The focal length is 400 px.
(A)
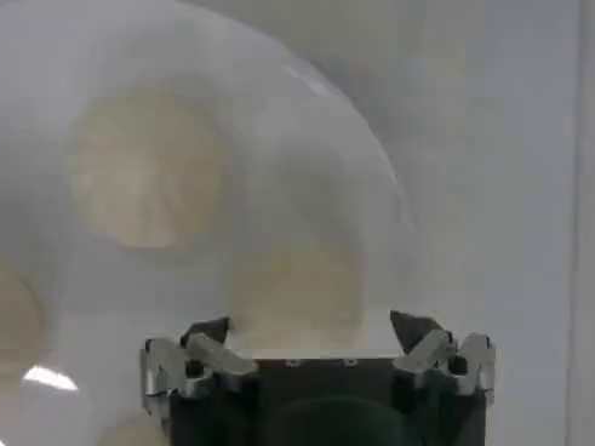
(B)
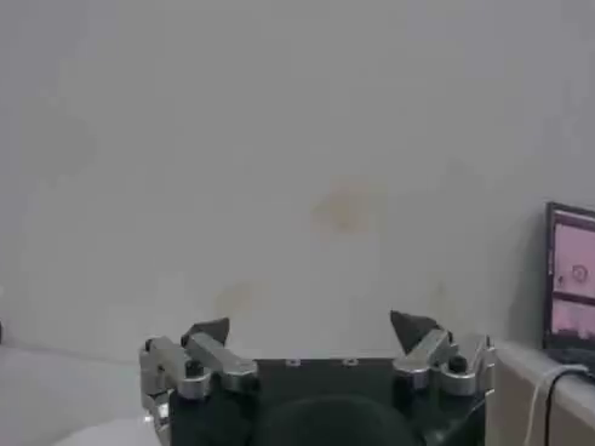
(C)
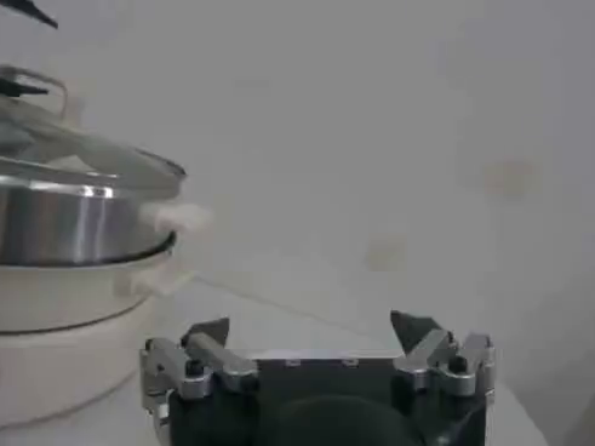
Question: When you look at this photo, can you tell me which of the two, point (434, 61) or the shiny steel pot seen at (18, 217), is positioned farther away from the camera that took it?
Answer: Point (434, 61)

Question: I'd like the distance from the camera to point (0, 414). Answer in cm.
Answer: About 30.4 centimetres

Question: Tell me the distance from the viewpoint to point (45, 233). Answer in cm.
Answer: About 28.6 centimetres

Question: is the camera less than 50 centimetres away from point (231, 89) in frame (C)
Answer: Nope

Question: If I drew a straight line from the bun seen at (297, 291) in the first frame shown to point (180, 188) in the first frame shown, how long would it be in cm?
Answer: About 9.2 centimetres

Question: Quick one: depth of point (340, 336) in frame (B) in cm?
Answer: About 66.6 centimetres

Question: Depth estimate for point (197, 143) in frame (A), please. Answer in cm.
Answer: About 22.5 centimetres

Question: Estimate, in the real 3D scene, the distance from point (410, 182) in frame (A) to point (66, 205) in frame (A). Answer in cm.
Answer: About 20.5 centimetres

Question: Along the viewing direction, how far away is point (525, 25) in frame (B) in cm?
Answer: About 64.9 centimetres

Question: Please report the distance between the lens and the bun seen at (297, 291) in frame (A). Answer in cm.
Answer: About 24.5 centimetres

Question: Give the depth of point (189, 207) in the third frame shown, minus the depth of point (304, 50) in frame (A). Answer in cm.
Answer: 13.5 centimetres

